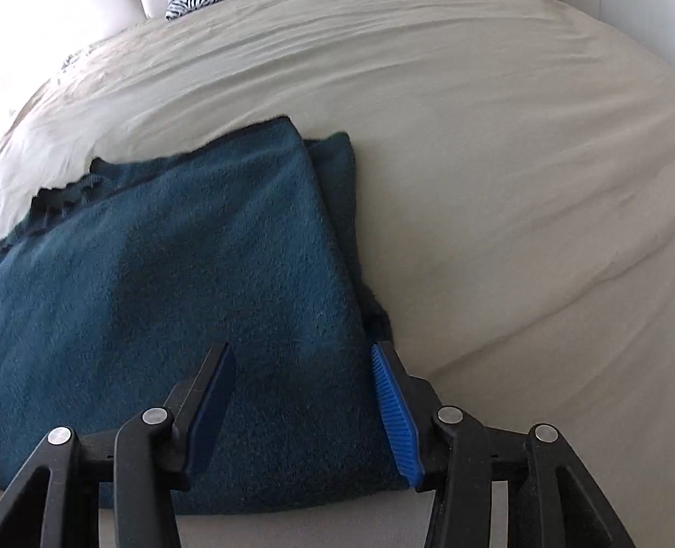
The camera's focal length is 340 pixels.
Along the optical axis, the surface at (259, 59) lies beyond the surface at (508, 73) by 0.08 m.
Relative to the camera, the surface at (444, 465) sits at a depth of 0.07 m.
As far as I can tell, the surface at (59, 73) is 0.92 m from the camera.
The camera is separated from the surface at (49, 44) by 1.00 m.
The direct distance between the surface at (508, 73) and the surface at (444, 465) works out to 0.28 m.
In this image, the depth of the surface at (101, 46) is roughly 0.98 m.
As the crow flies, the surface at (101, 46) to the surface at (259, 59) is 1.39 m.
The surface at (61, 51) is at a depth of 1.05 m.
